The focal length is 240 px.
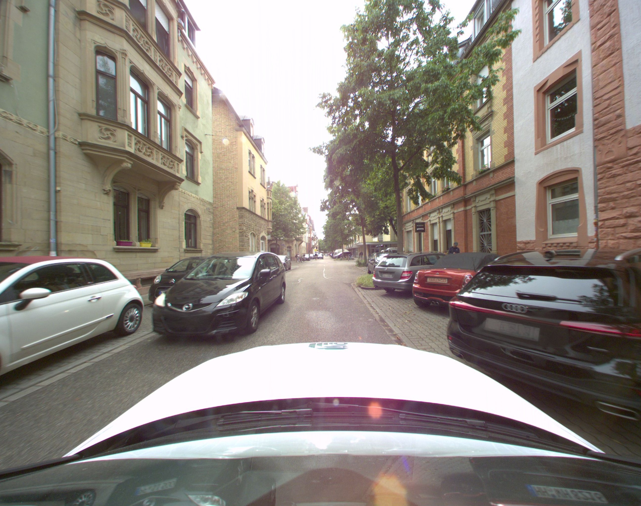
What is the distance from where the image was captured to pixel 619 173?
6349mm

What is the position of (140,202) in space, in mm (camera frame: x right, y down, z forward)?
(-7243, -1882, 9392)

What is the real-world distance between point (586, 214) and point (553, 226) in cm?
145

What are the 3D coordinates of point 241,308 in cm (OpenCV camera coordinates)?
(-159, 107, 456)

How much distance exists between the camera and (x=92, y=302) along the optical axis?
3.76 metres

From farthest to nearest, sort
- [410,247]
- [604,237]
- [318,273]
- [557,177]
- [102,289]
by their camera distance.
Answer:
[410,247]
[318,273]
[557,177]
[604,237]
[102,289]

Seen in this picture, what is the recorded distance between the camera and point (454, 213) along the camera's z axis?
1470 centimetres

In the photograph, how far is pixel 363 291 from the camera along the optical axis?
9172 millimetres

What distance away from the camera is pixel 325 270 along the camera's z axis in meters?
20.6

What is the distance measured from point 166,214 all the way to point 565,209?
1554cm

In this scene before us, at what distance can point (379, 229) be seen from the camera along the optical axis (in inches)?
1400

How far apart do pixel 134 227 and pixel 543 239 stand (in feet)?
49.0

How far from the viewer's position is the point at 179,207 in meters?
11.2

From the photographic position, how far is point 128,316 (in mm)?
4546

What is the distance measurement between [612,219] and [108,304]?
11.9 metres

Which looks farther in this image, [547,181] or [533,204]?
[533,204]

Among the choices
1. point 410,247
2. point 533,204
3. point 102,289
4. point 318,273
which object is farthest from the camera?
point 410,247

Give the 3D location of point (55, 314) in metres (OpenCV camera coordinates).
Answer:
(-3.58, 0.83, 3.18)

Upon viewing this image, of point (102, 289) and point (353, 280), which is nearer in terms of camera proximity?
point (102, 289)

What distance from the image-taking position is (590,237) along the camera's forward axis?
7.25 metres

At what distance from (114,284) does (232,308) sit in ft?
6.96

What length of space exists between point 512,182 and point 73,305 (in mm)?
13963

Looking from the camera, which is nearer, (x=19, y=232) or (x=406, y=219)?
(x=19, y=232)
